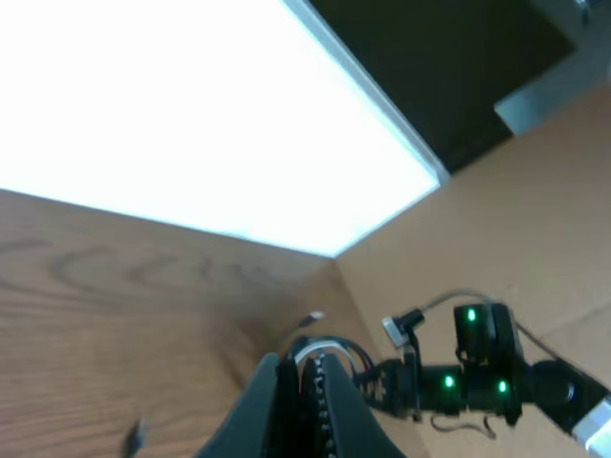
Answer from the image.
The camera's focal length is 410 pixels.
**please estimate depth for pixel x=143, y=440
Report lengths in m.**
about 0.439 m

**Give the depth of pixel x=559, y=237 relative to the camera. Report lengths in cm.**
about 88.8 cm

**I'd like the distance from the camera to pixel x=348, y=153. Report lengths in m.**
about 0.777 m

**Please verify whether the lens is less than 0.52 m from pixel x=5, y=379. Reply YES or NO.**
YES

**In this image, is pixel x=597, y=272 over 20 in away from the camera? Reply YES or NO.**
YES

